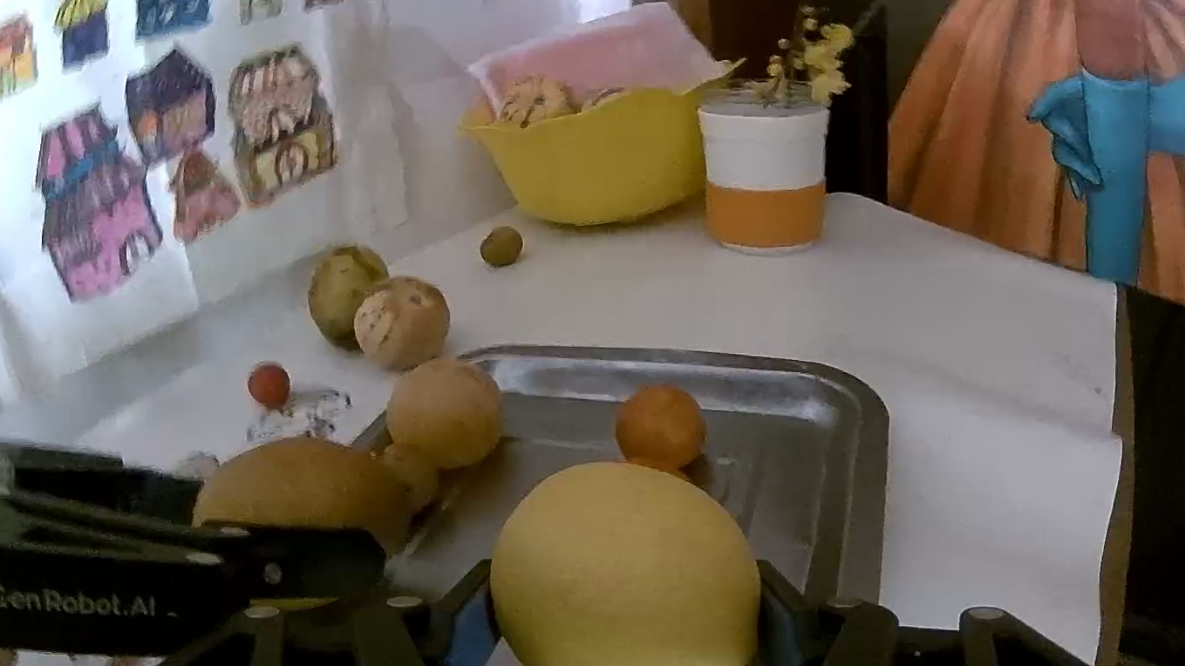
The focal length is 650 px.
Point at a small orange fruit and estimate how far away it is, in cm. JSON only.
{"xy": [658, 424], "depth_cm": 22.5}
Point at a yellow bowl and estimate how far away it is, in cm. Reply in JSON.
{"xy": [619, 159], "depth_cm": 40.9}
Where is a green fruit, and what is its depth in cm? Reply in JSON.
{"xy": [348, 274], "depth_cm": 34.1}
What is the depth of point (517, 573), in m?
0.12
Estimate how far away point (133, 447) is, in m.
0.29
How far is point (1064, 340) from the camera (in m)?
0.29
